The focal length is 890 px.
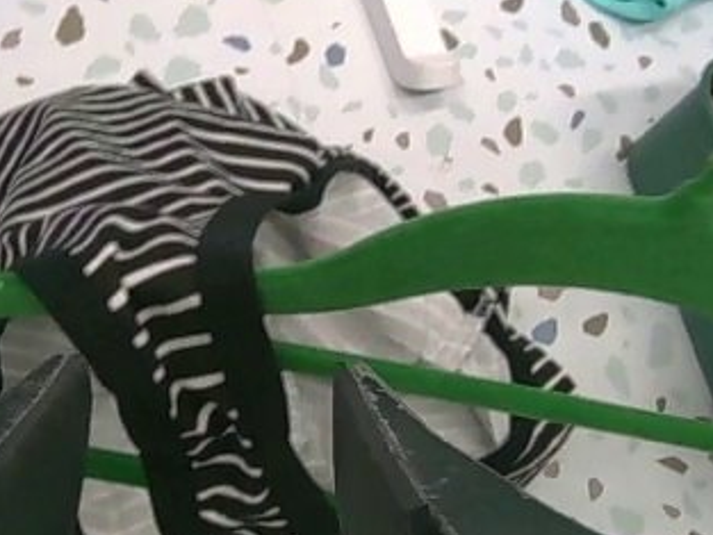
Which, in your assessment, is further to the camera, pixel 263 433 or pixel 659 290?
pixel 263 433

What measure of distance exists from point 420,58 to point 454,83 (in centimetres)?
2.4

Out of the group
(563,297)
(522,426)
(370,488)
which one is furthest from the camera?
(563,297)

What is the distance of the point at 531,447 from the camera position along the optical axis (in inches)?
15.13

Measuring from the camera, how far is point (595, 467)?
475mm

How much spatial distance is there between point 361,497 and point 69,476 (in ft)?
0.145

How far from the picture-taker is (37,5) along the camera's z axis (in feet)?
1.494

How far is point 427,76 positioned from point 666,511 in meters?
0.260

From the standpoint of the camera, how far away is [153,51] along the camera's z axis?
0.470 metres

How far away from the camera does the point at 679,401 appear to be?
0.506m

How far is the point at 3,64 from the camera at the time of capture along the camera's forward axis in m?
0.438

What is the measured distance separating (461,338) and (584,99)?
0.834 ft

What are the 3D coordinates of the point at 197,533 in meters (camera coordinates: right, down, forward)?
(-0.042, 0.069, 0.231)

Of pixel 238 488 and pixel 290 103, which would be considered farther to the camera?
pixel 290 103

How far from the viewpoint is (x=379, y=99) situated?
50.8 centimetres

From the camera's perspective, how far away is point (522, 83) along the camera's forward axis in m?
0.547

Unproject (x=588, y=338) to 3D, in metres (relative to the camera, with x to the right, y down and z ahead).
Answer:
(0.125, 0.038, 0.500)

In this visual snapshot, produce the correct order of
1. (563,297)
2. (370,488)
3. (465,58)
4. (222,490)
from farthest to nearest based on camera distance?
(465,58), (563,297), (222,490), (370,488)

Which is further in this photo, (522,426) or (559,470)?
(559,470)

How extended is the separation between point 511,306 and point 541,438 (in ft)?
0.375

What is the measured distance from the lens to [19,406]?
4.39 inches

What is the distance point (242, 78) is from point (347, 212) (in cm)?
15.7

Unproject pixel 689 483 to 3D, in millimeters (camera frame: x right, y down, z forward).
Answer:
(173, 113, 490)
